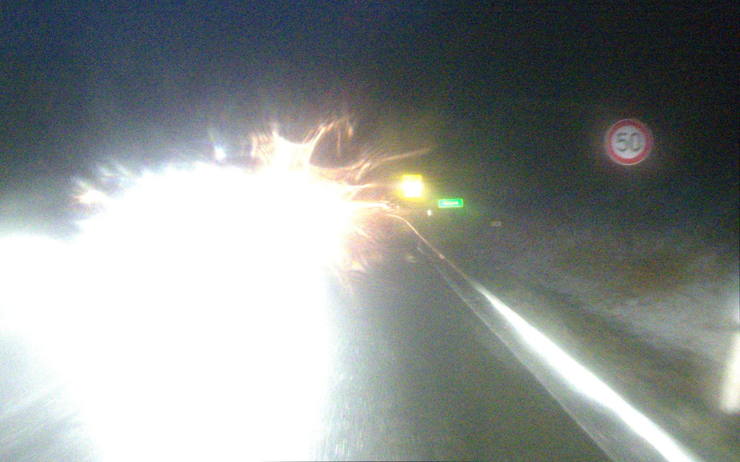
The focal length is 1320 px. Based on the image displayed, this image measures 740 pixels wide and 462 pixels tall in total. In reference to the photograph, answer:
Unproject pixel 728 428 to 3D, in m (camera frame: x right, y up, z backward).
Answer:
(2.42, -1.35, -8.86)

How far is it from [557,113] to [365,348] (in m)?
4.91

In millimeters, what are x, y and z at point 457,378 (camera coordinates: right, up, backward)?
(769, -1293, -11277)

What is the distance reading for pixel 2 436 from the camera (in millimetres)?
8387

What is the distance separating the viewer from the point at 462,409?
991cm

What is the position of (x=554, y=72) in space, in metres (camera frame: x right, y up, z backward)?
(2.41, 1.98, -17.08)

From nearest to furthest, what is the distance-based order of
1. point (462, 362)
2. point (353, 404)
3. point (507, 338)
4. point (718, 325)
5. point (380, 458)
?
1. point (380, 458)
2. point (718, 325)
3. point (353, 404)
4. point (462, 362)
5. point (507, 338)

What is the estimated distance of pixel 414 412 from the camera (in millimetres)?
9853

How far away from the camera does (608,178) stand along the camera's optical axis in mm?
17182

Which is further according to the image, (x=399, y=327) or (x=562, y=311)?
(x=562, y=311)

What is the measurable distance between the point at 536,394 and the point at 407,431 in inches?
80.9

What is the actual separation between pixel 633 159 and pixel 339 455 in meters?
9.97

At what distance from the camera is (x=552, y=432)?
8.84 m

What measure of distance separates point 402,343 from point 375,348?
0.38 meters

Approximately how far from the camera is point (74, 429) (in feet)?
29.0

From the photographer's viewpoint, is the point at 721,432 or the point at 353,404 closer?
the point at 721,432

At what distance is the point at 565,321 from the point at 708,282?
749 centimetres

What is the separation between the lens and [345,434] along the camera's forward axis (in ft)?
28.0

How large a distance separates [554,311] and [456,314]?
1980 mm

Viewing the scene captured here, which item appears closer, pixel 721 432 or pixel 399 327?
pixel 721 432

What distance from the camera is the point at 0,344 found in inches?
554

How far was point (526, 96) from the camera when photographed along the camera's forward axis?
56.5ft

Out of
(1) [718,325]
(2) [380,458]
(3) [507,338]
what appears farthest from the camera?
(3) [507,338]
